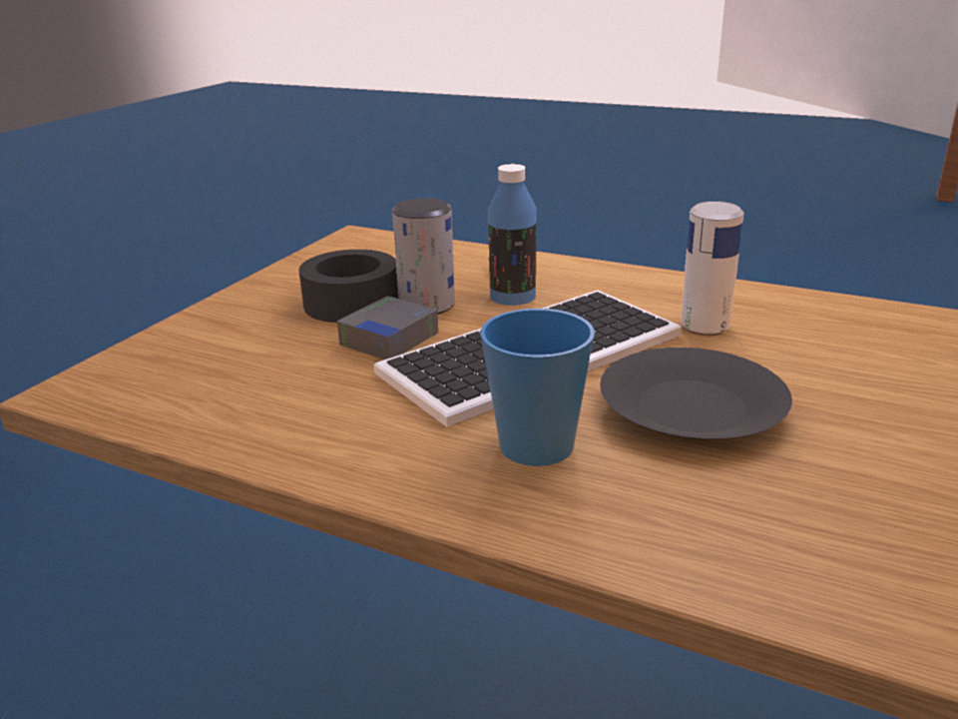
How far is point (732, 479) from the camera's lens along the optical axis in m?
0.666

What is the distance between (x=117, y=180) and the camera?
3.941 metres

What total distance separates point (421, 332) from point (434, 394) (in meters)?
0.146

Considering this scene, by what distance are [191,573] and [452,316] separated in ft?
2.699

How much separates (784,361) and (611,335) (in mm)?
174

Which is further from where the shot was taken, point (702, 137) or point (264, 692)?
point (702, 137)

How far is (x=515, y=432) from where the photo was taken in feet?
2.224

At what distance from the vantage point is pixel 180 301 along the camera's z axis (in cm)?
260.1

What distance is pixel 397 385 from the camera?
2.639ft

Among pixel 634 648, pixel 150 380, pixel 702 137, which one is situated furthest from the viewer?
pixel 702 137

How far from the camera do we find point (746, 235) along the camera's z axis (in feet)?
9.865

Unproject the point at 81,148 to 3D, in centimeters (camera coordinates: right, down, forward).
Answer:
(-216.5, -114.9, 457.6)

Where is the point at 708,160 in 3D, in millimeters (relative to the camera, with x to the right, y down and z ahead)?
(1083, -942, 3975)

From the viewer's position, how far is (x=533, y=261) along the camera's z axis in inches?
38.44

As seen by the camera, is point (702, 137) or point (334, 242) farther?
point (702, 137)

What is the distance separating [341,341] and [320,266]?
143mm

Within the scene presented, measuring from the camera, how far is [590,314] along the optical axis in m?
0.918
